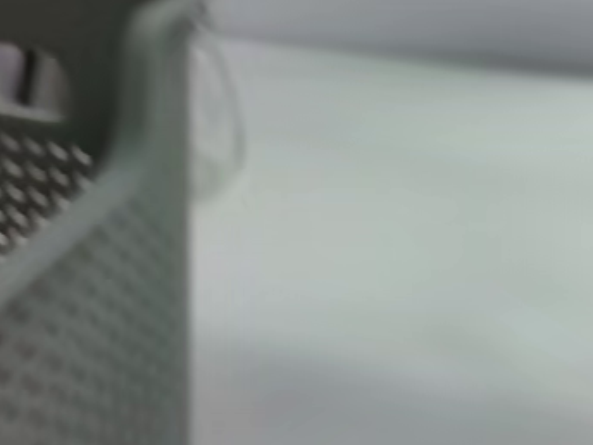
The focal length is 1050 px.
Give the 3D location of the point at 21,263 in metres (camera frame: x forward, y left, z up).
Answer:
(0.233, 0.059, -0.009)

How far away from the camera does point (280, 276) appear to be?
532 mm

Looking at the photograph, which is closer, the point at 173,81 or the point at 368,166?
the point at 173,81

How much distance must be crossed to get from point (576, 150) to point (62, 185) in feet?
1.280

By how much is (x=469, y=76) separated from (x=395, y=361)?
1.311ft

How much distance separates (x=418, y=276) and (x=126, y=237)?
0.259 m

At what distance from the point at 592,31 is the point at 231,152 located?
35.2 cm

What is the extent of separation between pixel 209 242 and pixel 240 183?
0.078 m

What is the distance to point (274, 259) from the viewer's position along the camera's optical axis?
0.547 meters

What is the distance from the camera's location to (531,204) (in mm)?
606

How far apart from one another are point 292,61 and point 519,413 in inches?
18.72

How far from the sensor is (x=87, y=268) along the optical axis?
10.82 inches

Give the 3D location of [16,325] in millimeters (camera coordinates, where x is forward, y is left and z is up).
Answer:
(244, 64, -24)

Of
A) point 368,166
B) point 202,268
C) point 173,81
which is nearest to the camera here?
point 173,81

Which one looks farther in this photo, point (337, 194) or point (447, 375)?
point (337, 194)

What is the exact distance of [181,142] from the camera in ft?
1.094

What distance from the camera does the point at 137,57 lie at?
0.277m

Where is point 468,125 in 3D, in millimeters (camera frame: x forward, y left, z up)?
(719, -118, 67)

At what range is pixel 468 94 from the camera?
0.777 meters

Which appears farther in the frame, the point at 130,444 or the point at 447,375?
the point at 447,375

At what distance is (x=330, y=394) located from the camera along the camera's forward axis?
44.0 centimetres

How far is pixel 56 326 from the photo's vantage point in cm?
26.3

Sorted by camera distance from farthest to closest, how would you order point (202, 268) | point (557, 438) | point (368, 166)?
point (368, 166) → point (202, 268) → point (557, 438)
